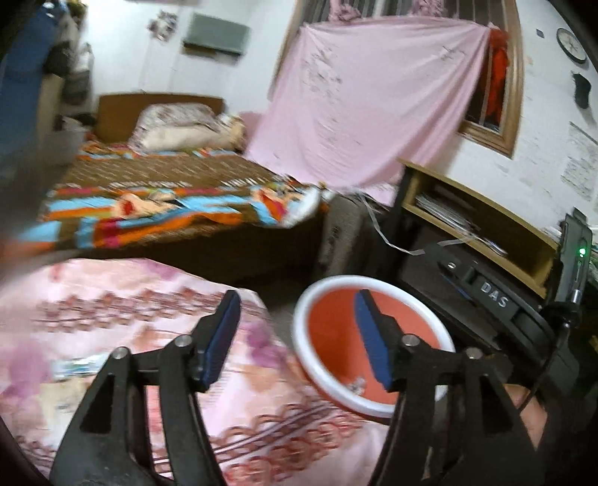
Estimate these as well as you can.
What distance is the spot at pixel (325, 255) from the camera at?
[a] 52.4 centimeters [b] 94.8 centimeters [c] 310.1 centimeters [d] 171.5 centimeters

[b]

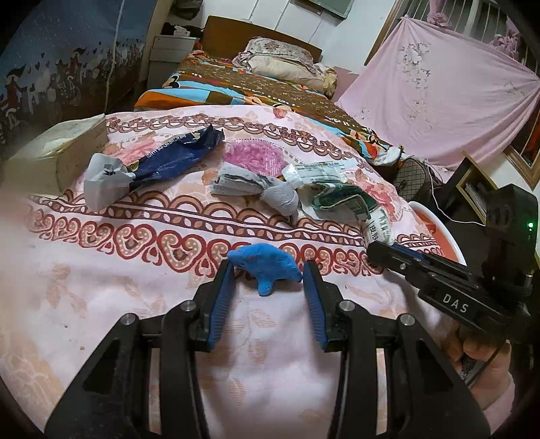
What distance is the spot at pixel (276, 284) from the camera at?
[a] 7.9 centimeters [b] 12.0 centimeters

[b]

